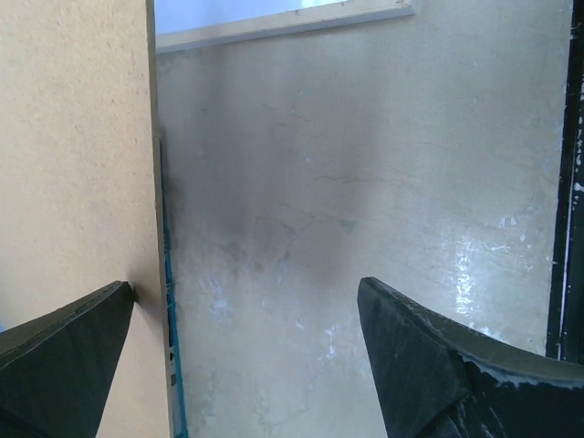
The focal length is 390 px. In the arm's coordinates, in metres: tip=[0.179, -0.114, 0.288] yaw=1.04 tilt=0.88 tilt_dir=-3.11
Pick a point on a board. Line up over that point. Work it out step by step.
Board: pixel (37, 137)
Spot straight below the gripper: (411, 219)
Error right in the picture ≈ -0.080 m
Error up in the picture ≈ 0.057 m
Picture right, in the arm's axes = (cos(yaw), sin(yaw)) = (cos(1.04), sin(1.04)) = (0.506, 0.862)
Picture up, in the arm's axes = (-sin(yaw), cos(yaw)) = (-0.862, 0.506)
Move = error right · picture right + error up · picture up = -0.080 · (0.506, 0.862) + 0.057 · (-0.862, 0.506) = (-0.090, -0.040) m
Goal = tip + move = (0.179, -0.114) + (-0.090, -0.040) = (0.089, -0.154) m
Distance to move = √((-0.090)² + (-0.040)²) = 0.098 m
Lined up to begin with (within 0.02 m)? 0.098 ≥ 0.02, so no
